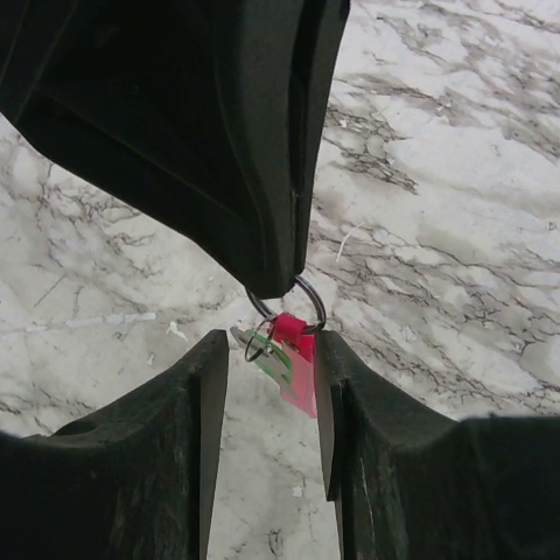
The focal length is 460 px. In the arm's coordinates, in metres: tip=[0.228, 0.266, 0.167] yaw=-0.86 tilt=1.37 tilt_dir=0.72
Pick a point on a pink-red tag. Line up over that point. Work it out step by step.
Pink-red tag: at (298, 344)
Going straight down, the gripper lands at: (270, 338)
Error right in the picture: about 0.008 m
Error up in the picture: about 0.002 m
Picture right, in the arm's axes = (cos(yaw), sin(yaw)) = (cos(-0.86), sin(-0.86)) = (0.652, -0.758)
Picture up, in the arm's axes = (-sin(yaw), cos(yaw)) = (0.758, 0.652)
Move = error right * picture right + error up * picture up = 0.008 * (0.652, -0.758) + 0.002 * (0.758, 0.652) = (0.007, -0.005) m
New position = tip + move = (0.228, 0.266) + (0.007, -0.005) = (0.235, 0.261) m
Distance to move = sqrt(0.007^2 + (-0.005)^2) = 0.009 m
Already lined up (within 0.02 m)? 0.009 < 0.02, so yes
